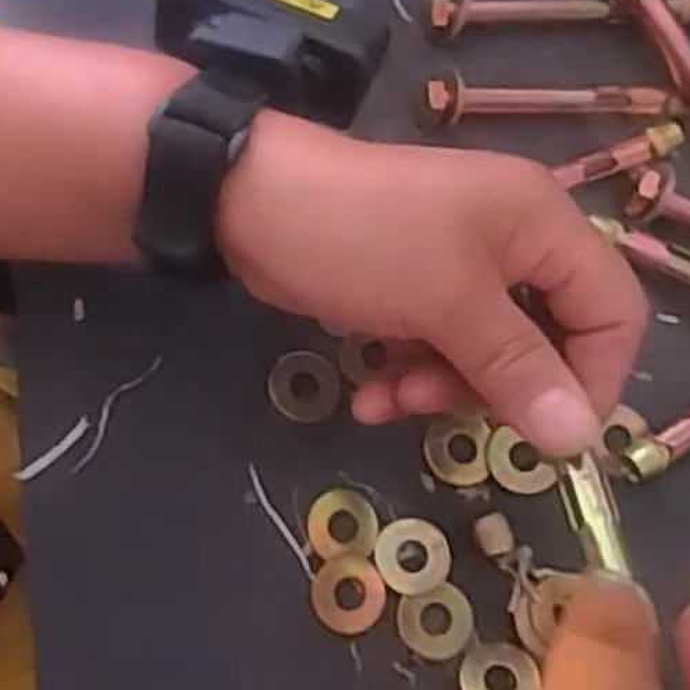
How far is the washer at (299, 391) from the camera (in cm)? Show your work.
Edge pixels: (266, 387), (341, 387)
Actual size ≈ 2.6 cm
Size in pixels = 341 - 266 = 75 px
Focal length ≈ 1000 px
Distance from the camera = focal length · actual size / size in pixels = 1000 · 2.6 / 75 = 34.7 cm
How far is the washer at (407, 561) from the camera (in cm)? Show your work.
Edge pixels: (373, 556), (451, 556)
Actual size ≈ 2.6 cm
Size in pixels = 451 - 373 = 78 px
Distance from the camera = focal length · actual size / size in pixels = 1000 · 2.6 / 78 = 33.3 cm
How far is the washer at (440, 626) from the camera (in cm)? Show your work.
Edge pixels: (444, 582), (444, 661)
Actual size ≈ 2.6 cm
Size in pixels = 661 - 582 = 79 px
Distance from the camera = focal length · actual size / size in pixels = 1000 · 2.6 / 79 = 32.9 cm
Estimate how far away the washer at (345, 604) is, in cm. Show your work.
Edge pixels: (348, 554), (348, 636)
Actual size ≈ 2.7 cm
Size in pixels = 636 - 554 = 82 px
Distance from the camera = focal length · actual size / size in pixels = 1000 · 2.7 / 82 = 32.9 cm
